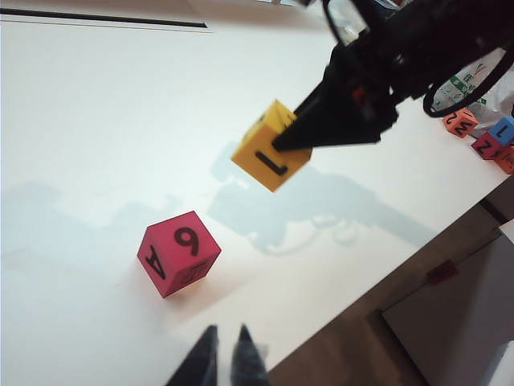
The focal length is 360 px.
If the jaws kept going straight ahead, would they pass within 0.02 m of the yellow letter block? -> No.
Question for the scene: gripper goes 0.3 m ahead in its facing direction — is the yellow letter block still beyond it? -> No.
